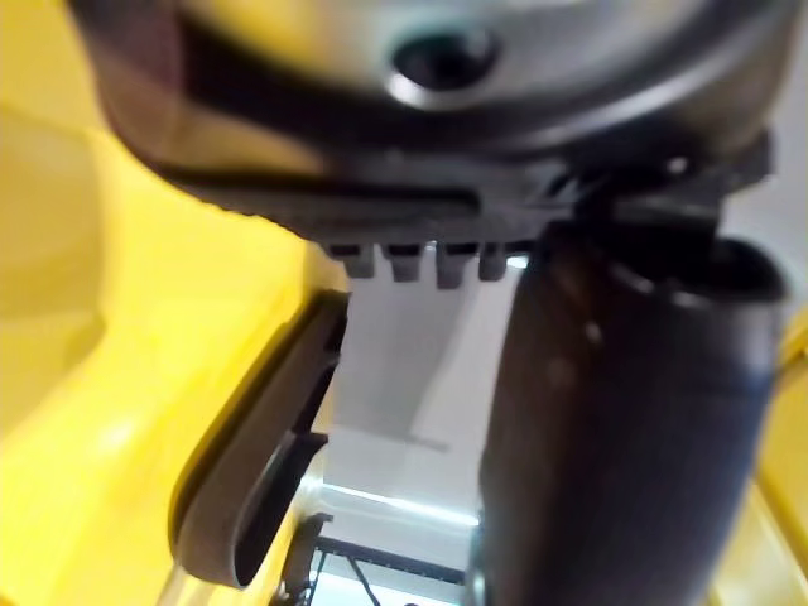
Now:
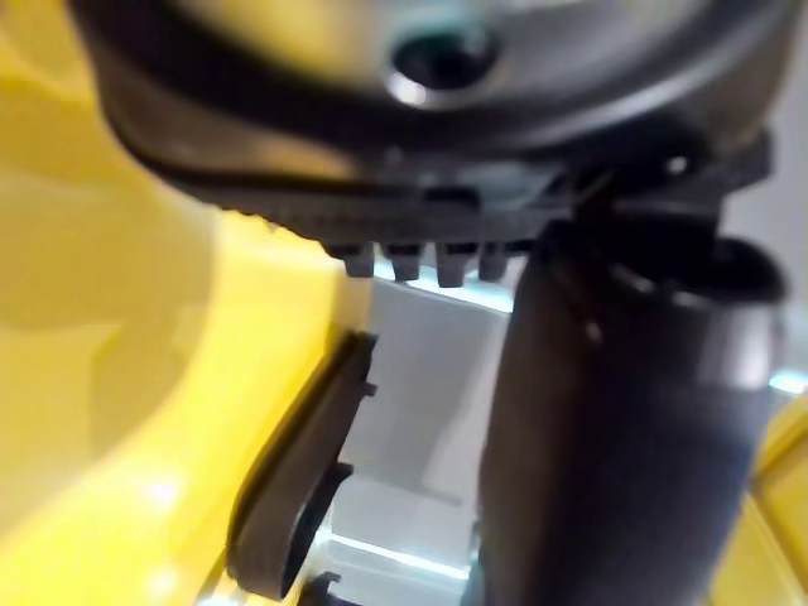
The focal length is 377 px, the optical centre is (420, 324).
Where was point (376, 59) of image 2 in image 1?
moved
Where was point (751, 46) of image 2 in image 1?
on the gripper
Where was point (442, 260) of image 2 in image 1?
on the gripper
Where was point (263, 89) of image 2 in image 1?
on the gripper
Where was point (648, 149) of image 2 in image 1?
on the gripper
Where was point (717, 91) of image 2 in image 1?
on the gripper
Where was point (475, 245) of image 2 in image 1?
on the gripper
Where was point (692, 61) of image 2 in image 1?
on the gripper
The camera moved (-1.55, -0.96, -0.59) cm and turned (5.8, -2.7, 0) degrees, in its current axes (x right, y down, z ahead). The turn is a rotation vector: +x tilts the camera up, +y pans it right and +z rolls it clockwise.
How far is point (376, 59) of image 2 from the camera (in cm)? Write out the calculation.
Same point in image 1: it moved, so can't triangulate
Depth by eye ≈ 4.4 cm
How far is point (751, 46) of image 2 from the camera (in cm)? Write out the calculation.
Same point in image 1: it moves with the camera, so can't triangulate
Depth by eye ≈ 4.2 cm
